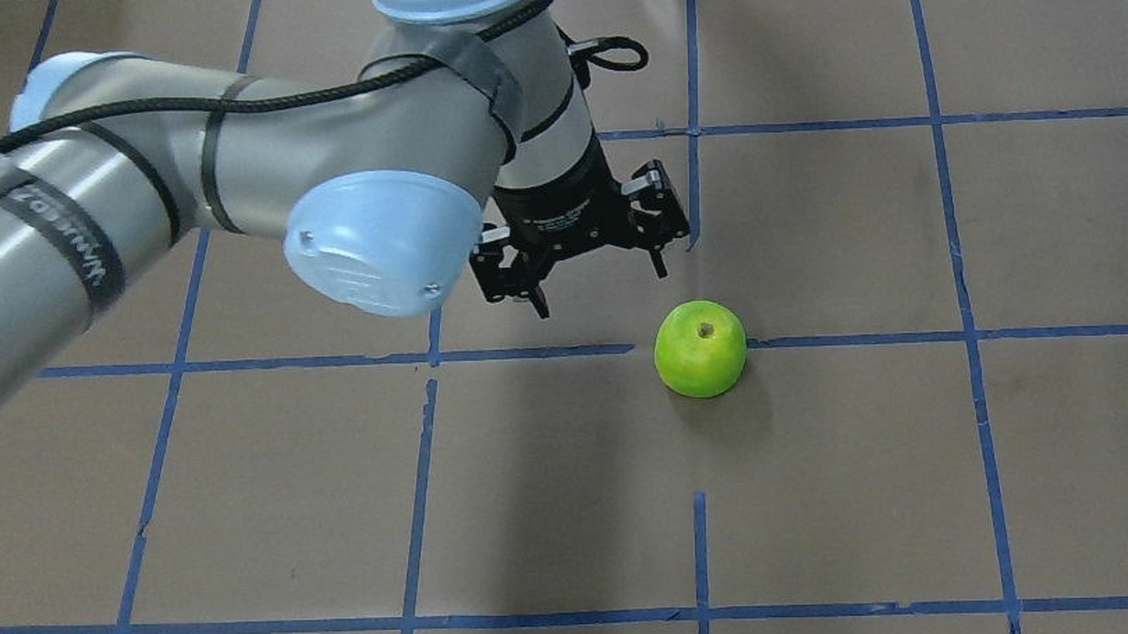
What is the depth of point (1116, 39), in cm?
99.7
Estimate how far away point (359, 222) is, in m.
0.404
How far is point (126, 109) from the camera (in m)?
0.423
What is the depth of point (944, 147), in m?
0.953
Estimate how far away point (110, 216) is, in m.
0.400
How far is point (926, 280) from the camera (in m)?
0.901
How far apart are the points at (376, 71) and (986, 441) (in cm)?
59.6
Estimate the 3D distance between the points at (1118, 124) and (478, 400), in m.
0.672
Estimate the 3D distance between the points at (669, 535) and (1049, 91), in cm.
59.2
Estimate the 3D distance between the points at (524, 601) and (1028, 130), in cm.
65.5
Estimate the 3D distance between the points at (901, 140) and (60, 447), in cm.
83.5
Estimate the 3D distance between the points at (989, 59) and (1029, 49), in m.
0.044
